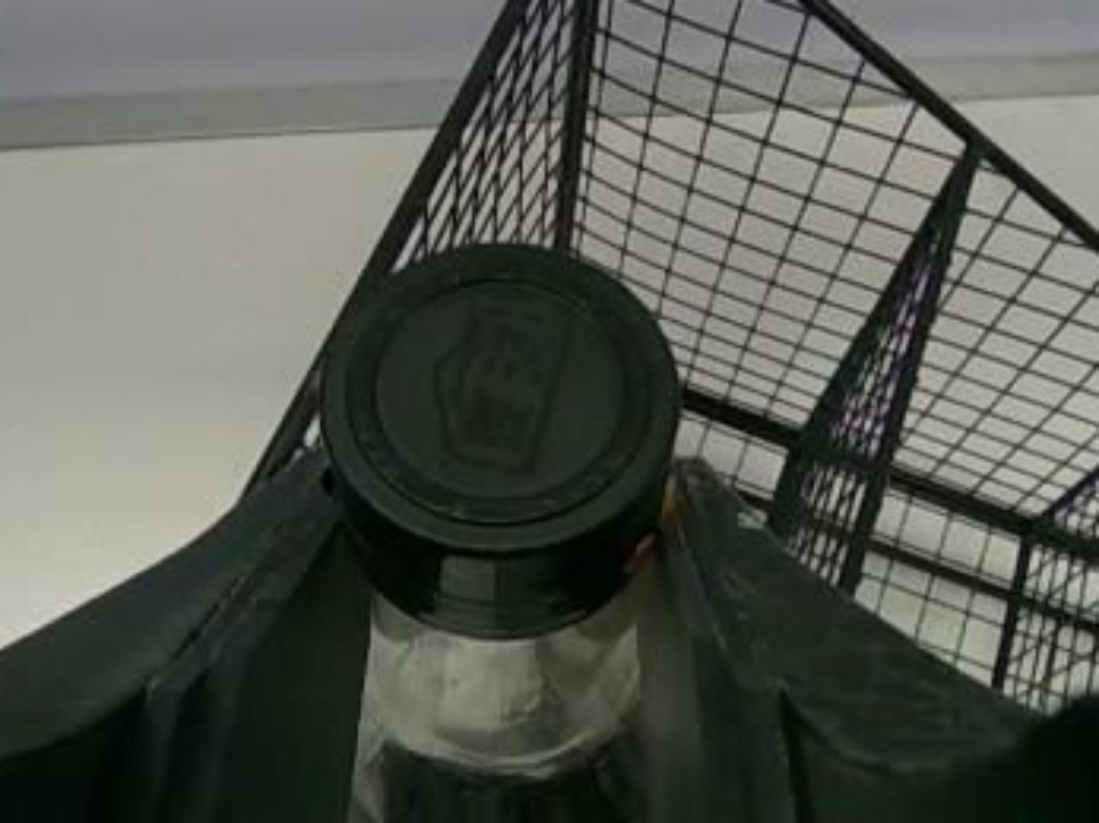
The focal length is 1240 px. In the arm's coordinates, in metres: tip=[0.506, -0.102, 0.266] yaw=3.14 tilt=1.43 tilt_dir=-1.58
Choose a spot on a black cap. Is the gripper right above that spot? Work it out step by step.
Black cap: pixel (501, 384)
Where the gripper would land: (502, 480)
Gap right in the picture ~ -0.001 m
Gap up in the picture ~ -0.010 m (measured parallel to the ground, though from here the point appears above the landing spot)
Picture right, in the arm's axes = (cos(yaw), sin(yaw)) = (cos(3.14), sin(3.14)) = (-1.000, 0.002)
Picture up, in the arm's axes = (-sin(yaw), cos(yaw)) = (-0.002, -1.000)
Move = gap right * picture right + gap up * picture up = -0.001 * (-1.000, 0.002) + (-0.010) * (-0.002, -1.000) = (0.001, 0.010) m
New position = tip + move = (0.506, -0.102) + (0.001, 0.010) = (0.507, -0.092) m
Length of the move = sqrt(0.001**2 + 0.010**2) = 0.010 m
Lined up (within 0.02 m)? 0.010 < 0.02, so yes
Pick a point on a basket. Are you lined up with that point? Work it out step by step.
Basket: pixel (964, 406)
Where the gripper would land: (502, 480)
Gap right in the picture ~ 0.167 m
Gap up in the picture ~ 0.140 m
Picture right, in the arm's axes = (cos(yaw), sin(yaw)) = (cos(3.14), sin(3.14)) = (-1.000, 0.002)
Picture up, in the arm's axes = (-sin(yaw), cos(yaw)) = (-0.002, -1.000)
Move = gap right * picture right + gap up * picture up = 0.167 * (-1.000, 0.002) + 0.140 * (-0.002, -1.000) = (-0.167, -0.140) m
New position = tip + move = (0.506, -0.102) + (-0.167, -0.140) = (0.339, -0.242) m
Length of the move = sqrt((-0.167)**2 + (-0.140)**2) = 0.218 m
Lined up (within 0.02 m)? 0.218 >= 0.02, so no
